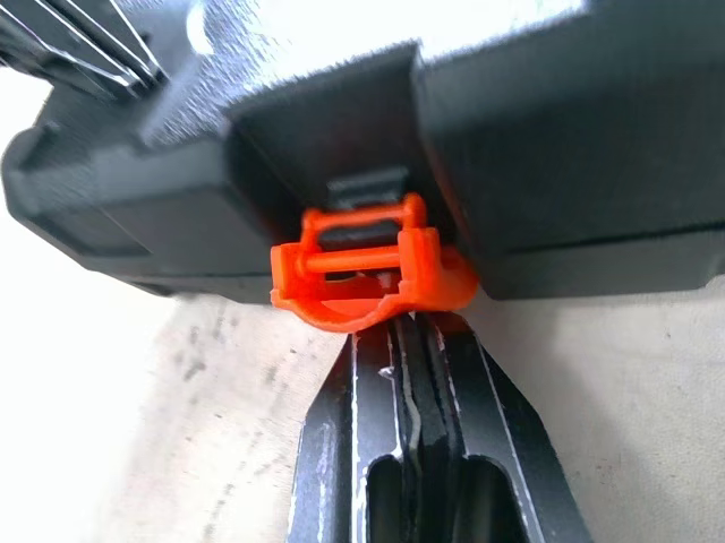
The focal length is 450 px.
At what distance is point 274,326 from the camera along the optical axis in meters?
0.128

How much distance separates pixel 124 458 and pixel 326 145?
0.122 metres

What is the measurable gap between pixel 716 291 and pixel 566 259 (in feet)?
0.102

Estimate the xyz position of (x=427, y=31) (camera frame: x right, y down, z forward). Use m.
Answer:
(0.009, -0.031, 0.056)

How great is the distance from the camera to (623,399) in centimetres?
8.0

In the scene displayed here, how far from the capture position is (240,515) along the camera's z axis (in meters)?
0.108

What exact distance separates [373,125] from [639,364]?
6.5 cm

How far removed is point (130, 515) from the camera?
0.414ft

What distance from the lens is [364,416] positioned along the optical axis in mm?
62

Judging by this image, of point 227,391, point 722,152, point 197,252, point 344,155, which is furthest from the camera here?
point 227,391

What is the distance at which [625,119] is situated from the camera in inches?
1.92

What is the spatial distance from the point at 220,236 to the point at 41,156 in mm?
55

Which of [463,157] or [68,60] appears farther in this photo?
[68,60]

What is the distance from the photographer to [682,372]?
77 millimetres

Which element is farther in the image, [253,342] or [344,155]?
[253,342]

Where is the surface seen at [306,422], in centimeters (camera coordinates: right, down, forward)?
(-0.7, 2.2, 6.5)

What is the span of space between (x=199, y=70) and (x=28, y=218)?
5.8 cm

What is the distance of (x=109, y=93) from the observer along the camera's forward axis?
9.6 cm

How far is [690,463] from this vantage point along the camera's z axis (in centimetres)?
7.2

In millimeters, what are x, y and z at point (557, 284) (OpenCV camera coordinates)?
(38, 2, 83)

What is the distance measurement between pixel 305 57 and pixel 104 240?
0.227 feet

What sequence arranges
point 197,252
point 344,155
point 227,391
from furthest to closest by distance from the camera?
point 227,391
point 197,252
point 344,155

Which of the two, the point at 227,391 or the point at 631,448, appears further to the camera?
the point at 227,391
